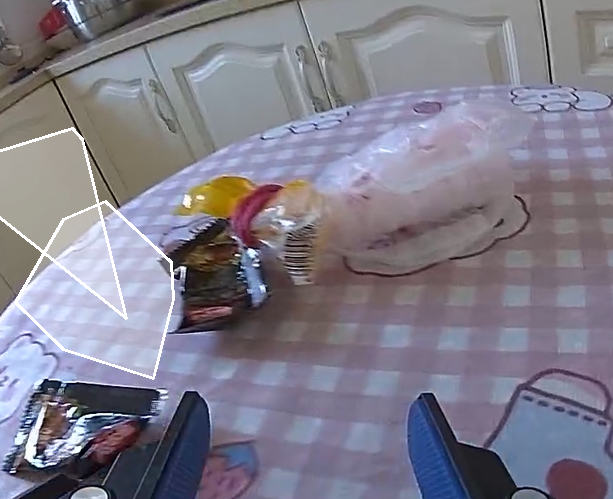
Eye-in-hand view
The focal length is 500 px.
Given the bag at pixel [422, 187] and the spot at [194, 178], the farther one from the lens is the spot at [194, 178].
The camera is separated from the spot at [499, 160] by 218 mm.
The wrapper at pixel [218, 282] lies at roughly 247 mm from the camera.
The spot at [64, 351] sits 264 mm from the camera.
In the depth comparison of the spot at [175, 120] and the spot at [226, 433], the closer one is the spot at [226, 433].
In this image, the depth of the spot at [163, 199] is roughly 385 mm.
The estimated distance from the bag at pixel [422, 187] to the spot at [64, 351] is 214 mm.
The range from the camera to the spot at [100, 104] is 1207 mm.
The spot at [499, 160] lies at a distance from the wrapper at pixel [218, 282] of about 147 mm.
